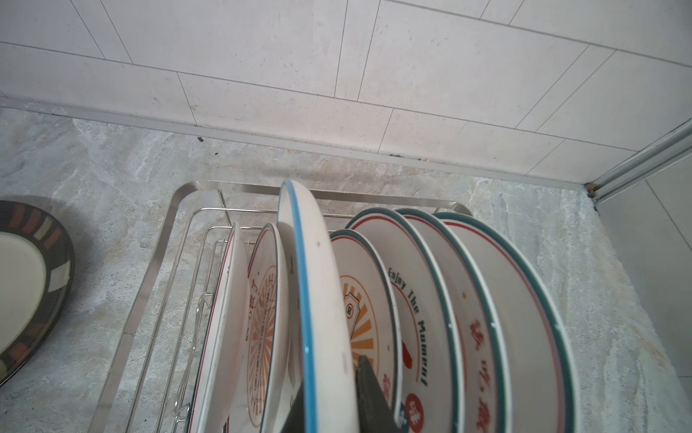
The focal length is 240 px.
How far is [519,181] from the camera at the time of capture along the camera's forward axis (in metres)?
0.463

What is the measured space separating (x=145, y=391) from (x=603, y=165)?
0.792m

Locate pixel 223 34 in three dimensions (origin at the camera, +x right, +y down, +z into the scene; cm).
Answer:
(-14.4, -24.4, 31.9)

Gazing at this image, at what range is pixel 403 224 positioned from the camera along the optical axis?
0.495 feet

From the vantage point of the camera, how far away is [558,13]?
0.283m

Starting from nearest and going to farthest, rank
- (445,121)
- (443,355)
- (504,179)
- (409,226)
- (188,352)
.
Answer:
(443,355) < (409,226) < (188,352) < (445,121) < (504,179)

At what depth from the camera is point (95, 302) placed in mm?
279

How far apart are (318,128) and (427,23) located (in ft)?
0.681

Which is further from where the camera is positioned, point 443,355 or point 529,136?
point 529,136

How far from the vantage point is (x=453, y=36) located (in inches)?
12.13

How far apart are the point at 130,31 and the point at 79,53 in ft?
0.312

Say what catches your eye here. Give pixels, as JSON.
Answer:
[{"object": "blue-rimmed watermelon plate", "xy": [322, 285]}]

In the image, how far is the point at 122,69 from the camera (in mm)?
362

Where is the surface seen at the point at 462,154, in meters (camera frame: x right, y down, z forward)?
(0.247, -0.141, 0.464)

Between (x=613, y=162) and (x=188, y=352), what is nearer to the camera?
(x=188, y=352)

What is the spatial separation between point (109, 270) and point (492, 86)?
56.5cm

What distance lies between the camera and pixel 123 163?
362mm

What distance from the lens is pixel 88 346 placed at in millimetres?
260
